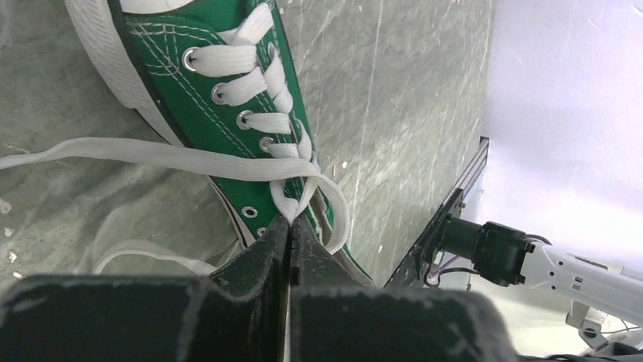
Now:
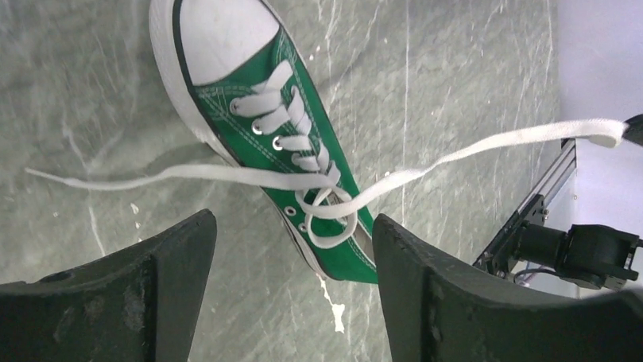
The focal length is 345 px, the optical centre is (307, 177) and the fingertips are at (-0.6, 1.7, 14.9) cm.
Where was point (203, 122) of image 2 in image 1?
[133, 77]
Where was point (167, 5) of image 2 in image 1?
out of view
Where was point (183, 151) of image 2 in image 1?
[94, 118]
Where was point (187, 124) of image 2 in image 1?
[105, 77]
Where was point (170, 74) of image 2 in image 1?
out of view
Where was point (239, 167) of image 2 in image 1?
[184, 149]
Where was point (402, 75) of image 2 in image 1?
[371, 53]
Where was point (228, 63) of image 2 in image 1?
out of view
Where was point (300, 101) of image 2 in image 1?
[279, 65]
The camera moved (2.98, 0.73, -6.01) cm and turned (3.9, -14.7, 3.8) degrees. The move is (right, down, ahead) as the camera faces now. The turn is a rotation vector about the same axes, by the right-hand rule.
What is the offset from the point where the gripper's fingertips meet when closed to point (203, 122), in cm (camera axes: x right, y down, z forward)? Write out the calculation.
Match in image 1: (133, 77)
Lens distortion: small
Without the rotation = (133, 77) rotated by (-3.9, 14.7, -3.8) degrees = (230, 117)
Parallax in x = 230 - 203 = 27 px
Pixels from centre = 230 - 307 = -77 px
Depth = (focal length × move right - pixels from centre × move ahead) / parallax = (345 × 2.98 - (-77) × (-6.01)) / 27 = (1028.1 - 462.77) / 27 = 565.33 / 27 = 20.9 cm
Right of the camera = (x - centre x) × depth / focal length = (203 - 307) × 20.9 / 345 = -6.3 cm
Down from the camera = (y - centre y) × depth / focal length = (122 - 177) × 20.9 / 345 = -3.3 cm
Offset = (right, down, depth) - fingertips = (-6.3, -3.3, 20.9) - (-0.6, 1.7, 14.9) = (-5.7, -5.0, 6.0) cm
Between the fingers? no
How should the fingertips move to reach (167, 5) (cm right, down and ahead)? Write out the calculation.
Match in image 1: out of view, so can't triangulate
Depth by eye ≈ 17.8 cm
Right of the camera = (x - centre x) × depth / focal length = (167 - 307) × 17.8 / 345 = -7.2 cm
Down from the camera = (y - centre y) × depth / focal length = (5 - 177) × 17.8 / 345 = -8.9 cm
Offset = (right, down, depth) - fingertips = (-7.2, -8.9, 17.8) - (-0.6, 1.7, 14.9) = (-6.6, -10.6, 2.9) cm
Between the fingers? no
